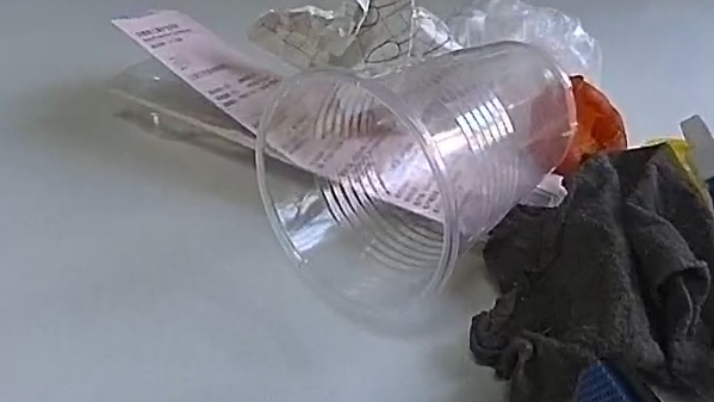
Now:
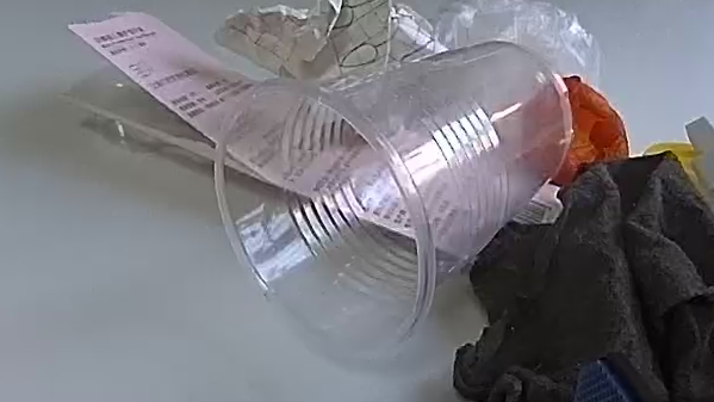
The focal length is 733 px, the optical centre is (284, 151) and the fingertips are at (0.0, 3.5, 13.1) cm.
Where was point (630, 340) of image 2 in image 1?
[629, 305]
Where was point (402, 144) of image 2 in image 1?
[424, 131]
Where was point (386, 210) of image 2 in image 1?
[407, 193]
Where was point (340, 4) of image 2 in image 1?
[367, 4]
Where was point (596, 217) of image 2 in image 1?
[598, 198]
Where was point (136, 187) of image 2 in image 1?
[167, 173]
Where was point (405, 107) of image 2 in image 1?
[426, 98]
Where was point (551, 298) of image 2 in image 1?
[558, 270]
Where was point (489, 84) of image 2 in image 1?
[502, 78]
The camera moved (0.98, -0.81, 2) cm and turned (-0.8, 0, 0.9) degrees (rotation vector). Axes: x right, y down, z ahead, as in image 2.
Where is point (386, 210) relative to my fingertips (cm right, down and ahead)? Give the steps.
In image 1: (407, 193)
Lens distortion: small
Corrected for the turn = (407, 193) rotated by (0.8, 0, -0.9) degrees = (407, 181)
Shift in y = 181 - 210 = -29 px
Pixels from centre = 181 - 151 = 30 px
Depth = (focal length * move down - pixels from centre * move ahead) / shift = (733 * (-0.81) - 30 * 2) / (-29) = (-593.73 - 60) / (-29) = -653.73 / (-29) = 22.5 cm
Right of the camera = (x - centre x) * depth / focal length = (386 - 284) * 22.5 / 733 = 3.1 cm
Down from the camera = (y - centre y) * depth / focal length = (210 - 151) * 22.5 / 733 = 1.8 cm
Offset = (right, down, depth) - fingertips = (3.1, 1.8, 22.5) - (0.0, 3.5, 13.1) = (3.1, -1.7, 9.4) cm
Between the fingers? no
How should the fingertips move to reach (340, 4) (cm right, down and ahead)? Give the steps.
In image 1: (367, 4)
Lens distortion: small
Corrected for the turn = (367, 4) rotated by (0.8, 0, -0.9) degrees = (365, -8)
Shift in x = 365 - 340 = 25 px
Pixels from centre = 365 - 284 = 81 px
Depth = (focal length * move right - pixels from centre * move ahead) / shift = (733 * 0.98 - 81 * 2) / 25 = (718.34 - 162) / 25 = 556.34 / 25 = 22.3 cm
Right of the camera = (x - centre x) * depth / focal length = (340 - 284) * 22.3 / 733 = 1.7 cm
Down from the camera = (y - centre y) * depth / focal length = (4 - 151) * 22.3 / 733 = -4.5 cm
Offset = (right, down, depth) - fingertips = (1.7, -4.5, 22.3) - (0.0, 3.5, 13.1) = (1.7, -8.0, 9.2) cm
Between the fingers? no
